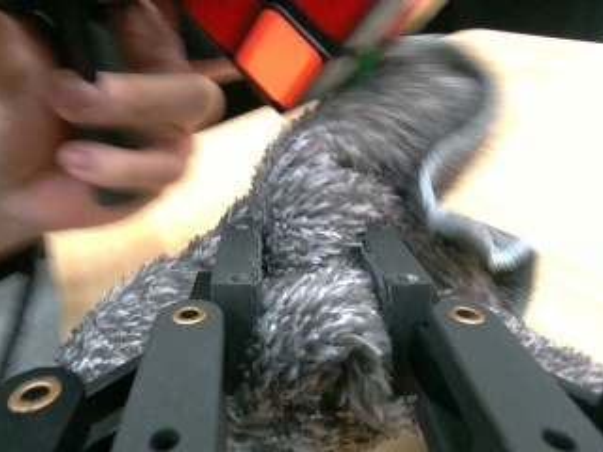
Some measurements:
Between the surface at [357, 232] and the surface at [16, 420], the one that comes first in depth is the surface at [16, 420].
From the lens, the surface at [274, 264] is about ninety-three millimetres away.
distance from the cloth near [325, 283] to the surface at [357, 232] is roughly seventeen millimetres
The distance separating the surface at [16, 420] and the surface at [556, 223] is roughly two hundred eighty-six millimetres.
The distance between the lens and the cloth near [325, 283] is eighty-two millimetres.
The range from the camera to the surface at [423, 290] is seventy-six millimetres.
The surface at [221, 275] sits seventy-seven millimetres from the camera.
